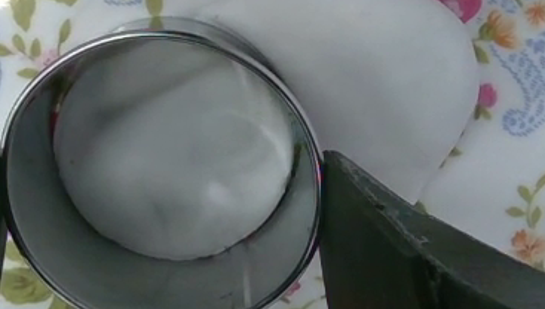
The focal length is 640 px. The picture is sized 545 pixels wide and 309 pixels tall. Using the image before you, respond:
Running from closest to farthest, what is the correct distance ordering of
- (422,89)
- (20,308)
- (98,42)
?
(98,42) → (422,89) → (20,308)

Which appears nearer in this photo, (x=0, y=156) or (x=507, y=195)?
(x=0, y=156)

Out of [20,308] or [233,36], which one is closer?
[233,36]

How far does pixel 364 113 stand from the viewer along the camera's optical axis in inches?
6.47

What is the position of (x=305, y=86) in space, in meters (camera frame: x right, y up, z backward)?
(0.008, 0.017, -0.162)

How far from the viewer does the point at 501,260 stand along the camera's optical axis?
96 millimetres

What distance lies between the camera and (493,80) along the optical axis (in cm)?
17.2

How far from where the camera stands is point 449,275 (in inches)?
3.42

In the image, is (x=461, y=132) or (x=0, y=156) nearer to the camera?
(x=0, y=156)

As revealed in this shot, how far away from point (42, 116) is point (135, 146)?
0.084 ft

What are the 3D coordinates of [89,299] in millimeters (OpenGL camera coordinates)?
(-44, -35, -154)

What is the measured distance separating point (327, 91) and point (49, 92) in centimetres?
7.0

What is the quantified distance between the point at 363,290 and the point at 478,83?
7.1cm

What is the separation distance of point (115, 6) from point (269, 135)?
5.2 centimetres

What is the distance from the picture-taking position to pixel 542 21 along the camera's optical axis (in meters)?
0.168

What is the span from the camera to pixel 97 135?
16.5 cm

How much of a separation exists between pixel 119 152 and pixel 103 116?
0.42 inches

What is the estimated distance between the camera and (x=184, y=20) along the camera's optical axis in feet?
0.520

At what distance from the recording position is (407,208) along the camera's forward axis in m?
0.115

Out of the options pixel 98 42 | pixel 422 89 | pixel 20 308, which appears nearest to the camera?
pixel 98 42

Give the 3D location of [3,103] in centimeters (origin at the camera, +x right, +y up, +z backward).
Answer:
(-7.2, 1.3, -16.4)

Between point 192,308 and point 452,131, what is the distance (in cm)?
7.9

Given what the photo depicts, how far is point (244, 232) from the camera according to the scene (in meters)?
0.176
